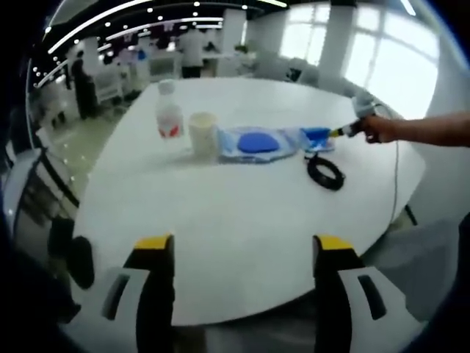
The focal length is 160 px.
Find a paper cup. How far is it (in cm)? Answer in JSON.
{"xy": [203, 123], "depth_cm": 31.5}
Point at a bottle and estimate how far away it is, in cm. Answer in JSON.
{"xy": [169, 110], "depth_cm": 25.5}
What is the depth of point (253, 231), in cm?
24.4
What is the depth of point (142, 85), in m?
2.647
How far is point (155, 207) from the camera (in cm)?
24.8
